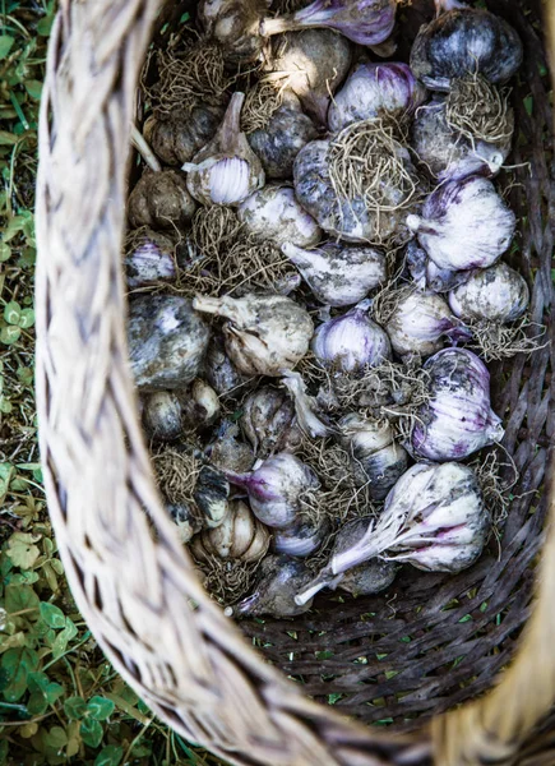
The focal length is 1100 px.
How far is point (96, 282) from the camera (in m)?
0.446
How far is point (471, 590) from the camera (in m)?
0.585
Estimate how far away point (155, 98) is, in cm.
60.2
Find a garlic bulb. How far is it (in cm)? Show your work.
Location: (420, 526)
Edges: (295, 598), (481, 495)
Size in pixels = sqrt((481 - 295)^2 + (598 - 495)^2) = 213 px
True size ≈ 11.0 cm
Depth = focal length * true size / size in pixels = 1100 * 11.0 / 213 = 56.8 cm
